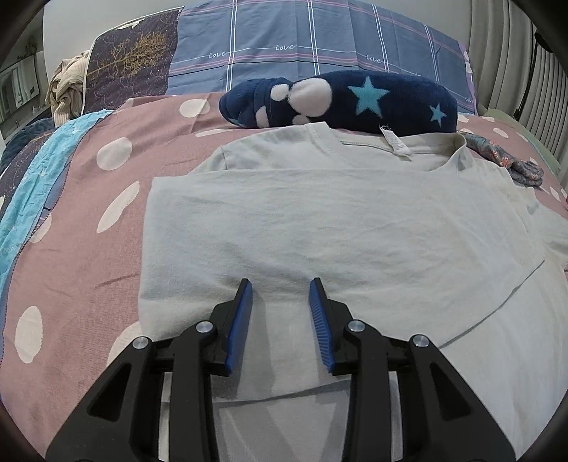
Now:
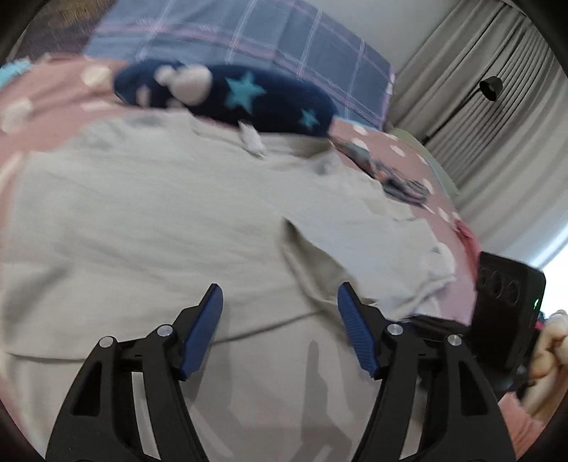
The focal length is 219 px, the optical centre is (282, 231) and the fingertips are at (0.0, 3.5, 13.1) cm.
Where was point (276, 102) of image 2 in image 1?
[401, 101]
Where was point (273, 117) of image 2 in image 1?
[403, 118]
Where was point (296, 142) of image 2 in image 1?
[433, 140]
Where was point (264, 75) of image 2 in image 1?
[381, 76]
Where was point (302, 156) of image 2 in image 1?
[441, 153]
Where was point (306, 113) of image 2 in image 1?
[434, 109]
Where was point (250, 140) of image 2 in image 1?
[393, 143]
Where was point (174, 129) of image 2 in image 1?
[317, 141]
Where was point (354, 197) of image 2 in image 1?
[493, 188]
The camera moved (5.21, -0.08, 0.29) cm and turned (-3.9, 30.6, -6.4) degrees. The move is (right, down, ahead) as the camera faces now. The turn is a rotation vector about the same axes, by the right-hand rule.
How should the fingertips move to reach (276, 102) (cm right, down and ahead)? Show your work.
Match in image 1: (401, 101)
Lens distortion: too large to triangulate
Depth ≈ 24.4 cm
Right of the camera ≈ -0.8 cm
Down from the camera ≈ -16.4 cm
From the fingertips = (right, down, depth) − fingertips = (-0.8, -16.4, 24.4) − (0.0, 3.5, 13.1) = (-0.8, -19.9, 11.3) cm
If I closed now, would that point be between the fingertips? no
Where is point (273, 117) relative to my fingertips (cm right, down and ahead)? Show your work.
Match in image 1: (403, 118)
Lens distortion: too large to triangulate
Depth ≈ 25.6 cm
Right of the camera ≈ -1.1 cm
Down from the camera ≈ -14.6 cm
From the fingertips = (right, down, depth) − fingertips = (-1.1, -14.6, 25.6) − (0.0, 3.5, 13.1) = (-1.1, -18.1, 12.5) cm
If I closed now, would that point be between the fingertips? no
